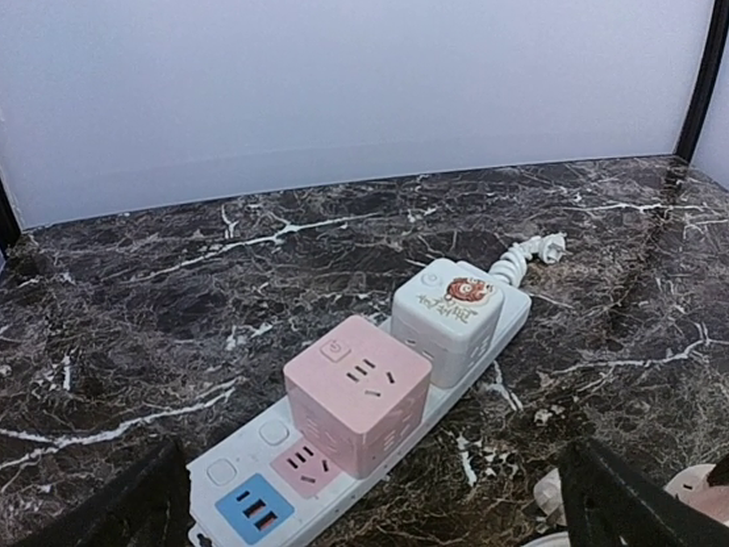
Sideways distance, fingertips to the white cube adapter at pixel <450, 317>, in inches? Right 1.7 inches.
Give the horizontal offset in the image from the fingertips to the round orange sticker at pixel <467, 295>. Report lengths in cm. Right 5.8 centimeters.
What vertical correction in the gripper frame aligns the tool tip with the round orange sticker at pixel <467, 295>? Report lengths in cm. Down 6.1 centimeters.
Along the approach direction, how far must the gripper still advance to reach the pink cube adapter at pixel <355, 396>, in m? 0.101 meters.
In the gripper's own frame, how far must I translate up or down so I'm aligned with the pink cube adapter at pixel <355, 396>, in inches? Down 2.9 inches.
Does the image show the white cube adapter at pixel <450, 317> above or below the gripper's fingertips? Above.
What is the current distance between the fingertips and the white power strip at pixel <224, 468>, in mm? 185 millimeters.
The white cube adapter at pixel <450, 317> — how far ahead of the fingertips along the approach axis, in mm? 157 millimeters.
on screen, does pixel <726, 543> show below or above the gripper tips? Below.
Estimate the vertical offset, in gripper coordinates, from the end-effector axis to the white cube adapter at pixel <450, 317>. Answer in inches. Down 2.6 inches.
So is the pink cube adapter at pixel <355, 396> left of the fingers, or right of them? Left.
